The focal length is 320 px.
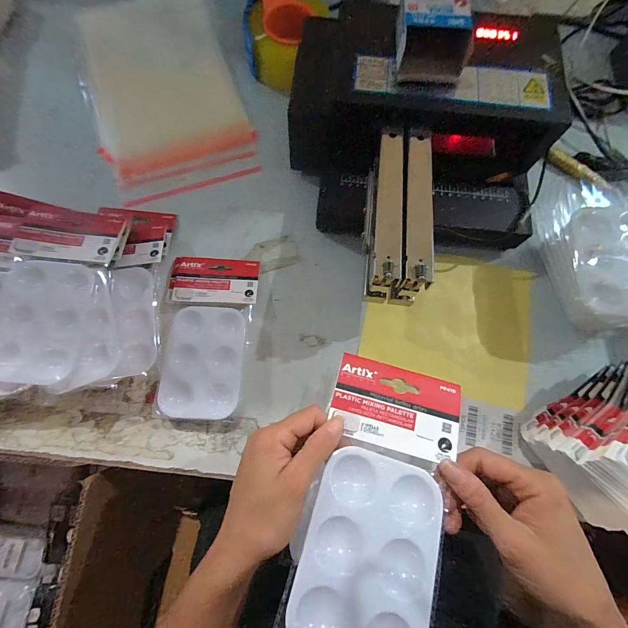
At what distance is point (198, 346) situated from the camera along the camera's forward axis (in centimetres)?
35.5

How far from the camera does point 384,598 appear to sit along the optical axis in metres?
0.202

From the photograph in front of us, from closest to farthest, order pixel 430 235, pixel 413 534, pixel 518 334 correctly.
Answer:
pixel 413 534
pixel 430 235
pixel 518 334

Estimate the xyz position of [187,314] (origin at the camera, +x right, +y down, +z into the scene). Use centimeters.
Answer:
(-14.6, 0.0, 35.9)

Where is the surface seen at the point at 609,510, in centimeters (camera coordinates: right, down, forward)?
(27.6, 18.3, 30.2)

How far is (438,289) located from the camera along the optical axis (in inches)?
16.40

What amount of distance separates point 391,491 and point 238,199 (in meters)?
0.391

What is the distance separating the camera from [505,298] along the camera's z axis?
406 mm

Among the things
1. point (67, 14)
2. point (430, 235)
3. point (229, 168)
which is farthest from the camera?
point (67, 14)

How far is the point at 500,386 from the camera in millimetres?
379

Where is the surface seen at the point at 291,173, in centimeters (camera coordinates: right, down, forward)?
(-3.2, -19.5, 44.0)

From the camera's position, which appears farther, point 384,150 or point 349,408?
point 384,150

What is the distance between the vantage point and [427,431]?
24.6 cm

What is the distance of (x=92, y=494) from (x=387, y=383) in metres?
0.352

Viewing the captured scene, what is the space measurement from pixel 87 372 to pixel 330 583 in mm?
281

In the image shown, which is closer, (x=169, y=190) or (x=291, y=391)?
(x=291, y=391)

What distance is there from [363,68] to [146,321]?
0.375 metres

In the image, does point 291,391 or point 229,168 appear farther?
point 229,168

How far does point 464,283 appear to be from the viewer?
414 mm

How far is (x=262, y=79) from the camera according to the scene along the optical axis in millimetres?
474

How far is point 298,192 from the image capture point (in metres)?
0.437

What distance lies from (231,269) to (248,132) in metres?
0.225

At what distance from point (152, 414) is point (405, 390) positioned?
0.918 ft
